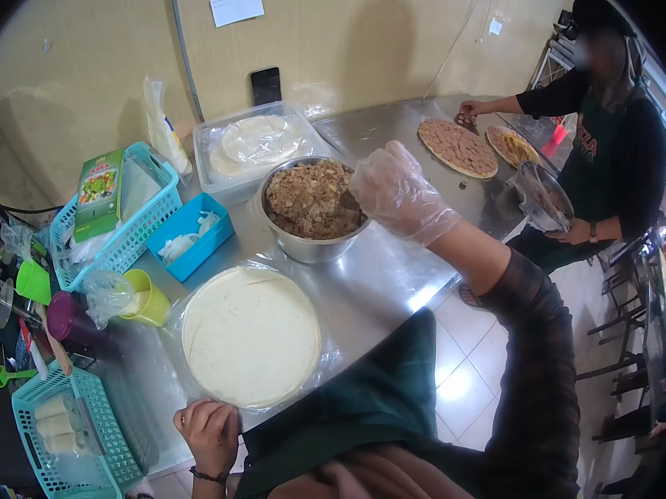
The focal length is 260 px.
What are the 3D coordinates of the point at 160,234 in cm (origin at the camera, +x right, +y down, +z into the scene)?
(-31.3, -3.0, 39.0)

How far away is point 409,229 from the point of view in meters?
0.256

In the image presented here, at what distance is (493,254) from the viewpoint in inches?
8.98

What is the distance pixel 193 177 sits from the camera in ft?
1.652

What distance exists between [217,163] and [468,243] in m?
0.486

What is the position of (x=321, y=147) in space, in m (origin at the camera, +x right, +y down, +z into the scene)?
(-0.022, -0.208, 0.491)

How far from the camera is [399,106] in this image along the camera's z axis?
0.852 metres

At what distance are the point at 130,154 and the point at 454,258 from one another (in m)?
0.631

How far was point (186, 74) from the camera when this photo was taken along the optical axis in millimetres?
396

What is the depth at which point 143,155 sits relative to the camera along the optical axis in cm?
40.4

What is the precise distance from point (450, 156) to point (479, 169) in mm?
97

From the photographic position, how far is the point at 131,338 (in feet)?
1.031

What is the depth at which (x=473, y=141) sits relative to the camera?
70.5 centimetres

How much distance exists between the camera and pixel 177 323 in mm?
339

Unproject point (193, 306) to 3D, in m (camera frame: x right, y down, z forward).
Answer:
(-0.220, 0.089, 0.353)
